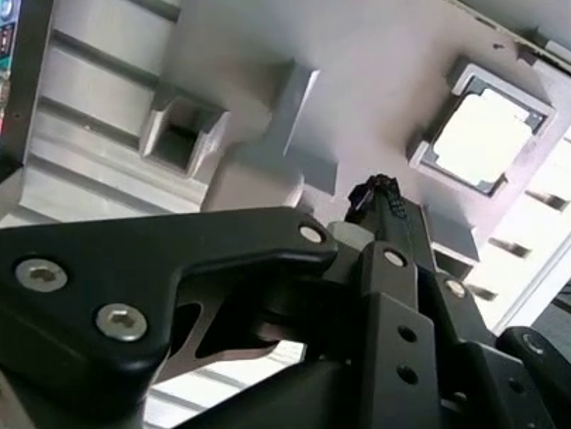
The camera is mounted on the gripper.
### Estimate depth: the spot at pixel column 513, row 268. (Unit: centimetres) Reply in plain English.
In camera coordinates, the spot at pixel column 513, row 268 has a depth of 36.0 centimetres.

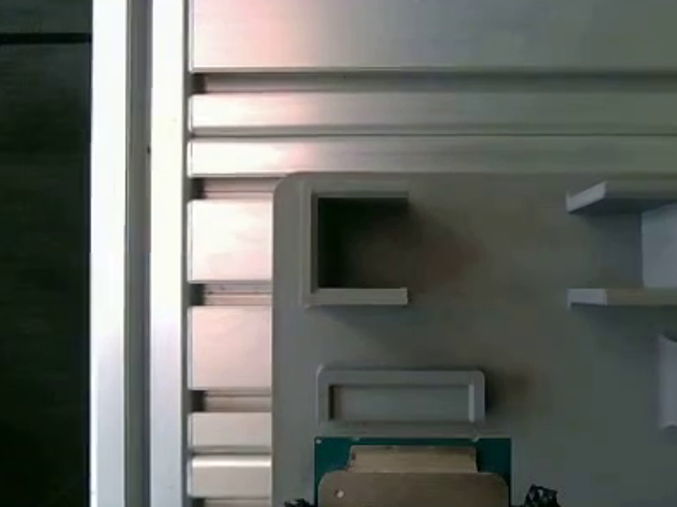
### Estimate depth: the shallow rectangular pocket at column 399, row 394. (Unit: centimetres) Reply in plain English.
In camera coordinates, the shallow rectangular pocket at column 399, row 394 has a depth of 23.4 centimetres.

